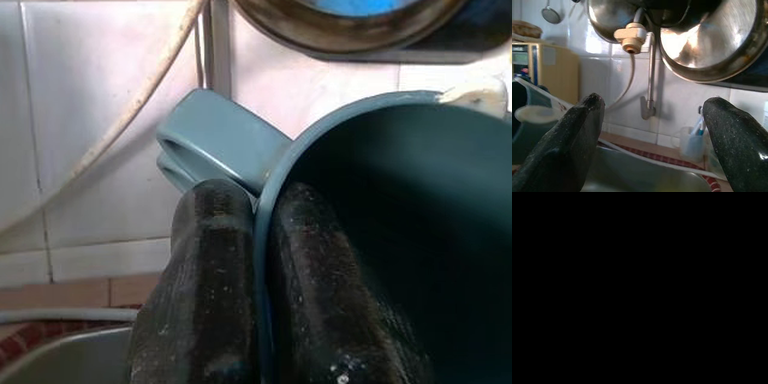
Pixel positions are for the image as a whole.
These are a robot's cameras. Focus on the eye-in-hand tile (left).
(1) Of point (35, 57) and point (269, 59), which one is farther from the camera?
Solution: point (269, 59)
(2) Of point (291, 267) and point (124, 91), which one is farther from the camera?
Solution: point (124, 91)
(3) Of point (233, 37) and point (461, 111), which one is farther from the camera?
Solution: point (233, 37)
(4) Is point (495, 157) at less than 20 cm from the camera? (Y/N)
Solution: Y
